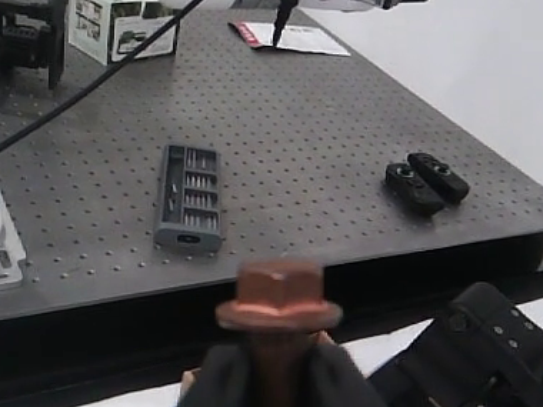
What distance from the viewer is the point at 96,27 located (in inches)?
39.27

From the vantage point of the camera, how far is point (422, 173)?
911 mm

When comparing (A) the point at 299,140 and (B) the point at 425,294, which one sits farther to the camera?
(A) the point at 299,140

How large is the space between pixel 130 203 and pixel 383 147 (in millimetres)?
401

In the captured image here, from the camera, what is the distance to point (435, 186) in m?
0.895

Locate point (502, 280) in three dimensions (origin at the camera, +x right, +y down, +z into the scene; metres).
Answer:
(0.292, 0.098, 0.896)

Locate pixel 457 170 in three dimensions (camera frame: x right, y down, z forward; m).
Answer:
(0.259, -0.046, 0.983)

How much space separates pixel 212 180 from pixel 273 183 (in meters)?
0.092

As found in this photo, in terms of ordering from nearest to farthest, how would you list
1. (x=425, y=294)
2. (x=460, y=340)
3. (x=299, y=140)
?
(x=460, y=340)
(x=425, y=294)
(x=299, y=140)

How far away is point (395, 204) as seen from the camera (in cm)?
86.7

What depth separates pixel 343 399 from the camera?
0.095 m

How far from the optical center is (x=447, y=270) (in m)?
0.847

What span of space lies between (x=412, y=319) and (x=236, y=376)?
28.02 inches

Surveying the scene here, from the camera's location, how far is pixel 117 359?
2.120ft

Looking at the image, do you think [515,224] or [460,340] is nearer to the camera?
[460,340]

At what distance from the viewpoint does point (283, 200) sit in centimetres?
81.7

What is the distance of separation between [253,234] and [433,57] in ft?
1.819

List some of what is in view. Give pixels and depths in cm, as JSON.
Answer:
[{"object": "perforated metal bench", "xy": [313, 137], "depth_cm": 97.0}, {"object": "copper bolt", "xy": [277, 302], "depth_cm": 10.7}, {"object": "grey slotted block", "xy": [192, 194], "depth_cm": 75.0}]
